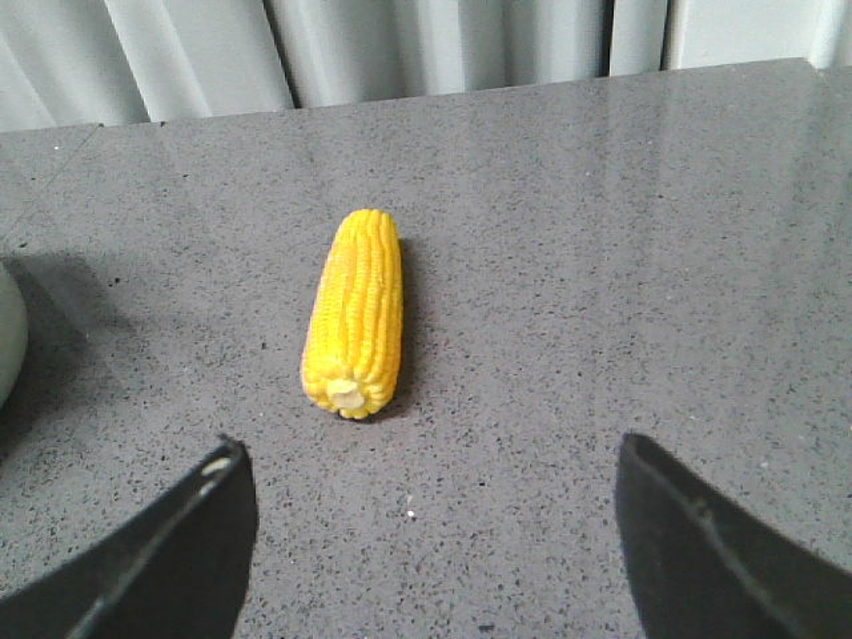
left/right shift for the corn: Left: 38 millimeters.
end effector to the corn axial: 207 millimeters.
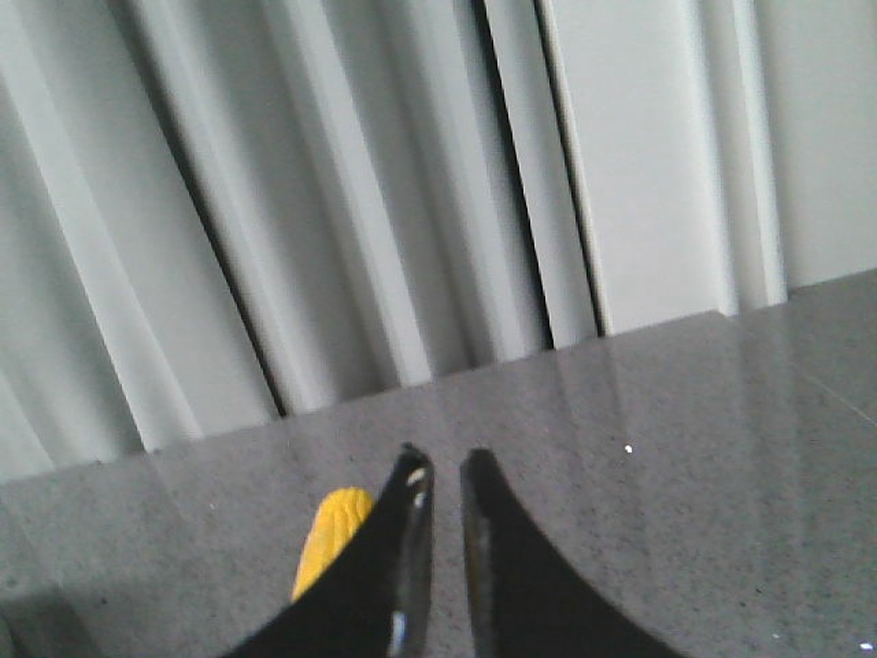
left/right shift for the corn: Left: 64 millimeters.
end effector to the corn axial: 288 millimeters.
